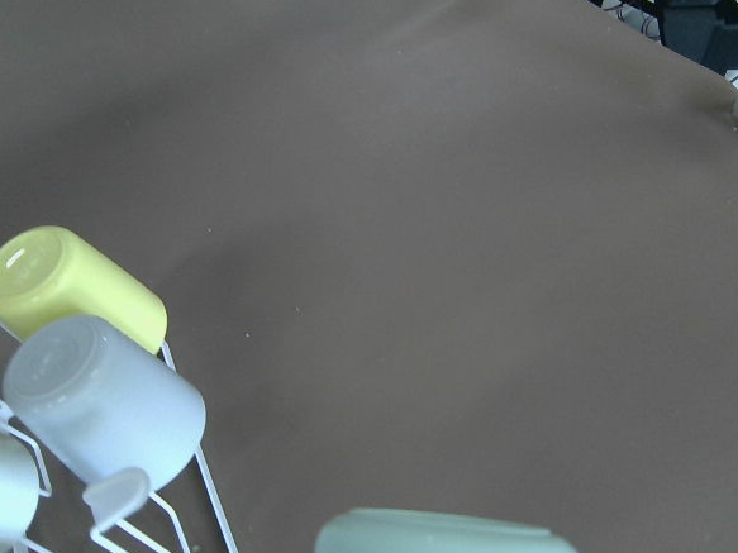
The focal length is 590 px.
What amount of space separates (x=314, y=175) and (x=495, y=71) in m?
0.22

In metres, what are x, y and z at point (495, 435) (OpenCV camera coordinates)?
(0.085, 0.107, 0.390)

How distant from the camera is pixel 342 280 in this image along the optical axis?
0.48 m

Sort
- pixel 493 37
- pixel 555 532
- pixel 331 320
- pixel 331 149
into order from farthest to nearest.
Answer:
pixel 493 37, pixel 331 149, pixel 331 320, pixel 555 532

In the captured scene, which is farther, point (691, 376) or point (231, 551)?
point (691, 376)

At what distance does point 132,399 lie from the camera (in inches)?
11.25

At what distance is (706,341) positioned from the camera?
40.8cm

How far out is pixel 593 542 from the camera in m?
0.35

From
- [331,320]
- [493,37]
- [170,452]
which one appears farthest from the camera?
[493,37]

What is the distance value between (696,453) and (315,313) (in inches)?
11.07

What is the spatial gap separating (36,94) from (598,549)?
28.58 inches

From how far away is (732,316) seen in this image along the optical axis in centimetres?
41.5

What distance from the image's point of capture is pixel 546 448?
0.38 meters

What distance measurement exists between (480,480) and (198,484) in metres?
0.19

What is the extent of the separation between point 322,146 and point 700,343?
1.206 ft

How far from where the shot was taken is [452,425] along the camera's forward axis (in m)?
0.40

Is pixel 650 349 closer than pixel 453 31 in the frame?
Yes

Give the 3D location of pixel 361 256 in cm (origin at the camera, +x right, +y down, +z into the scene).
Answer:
(-0.6, -1.7, 49.1)

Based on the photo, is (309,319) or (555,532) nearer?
(555,532)

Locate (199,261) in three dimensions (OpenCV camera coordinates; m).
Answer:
(-0.147, -0.013, 0.510)

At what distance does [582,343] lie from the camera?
42.0 cm

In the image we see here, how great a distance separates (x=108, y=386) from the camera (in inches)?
10.83

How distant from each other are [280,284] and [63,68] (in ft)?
1.46
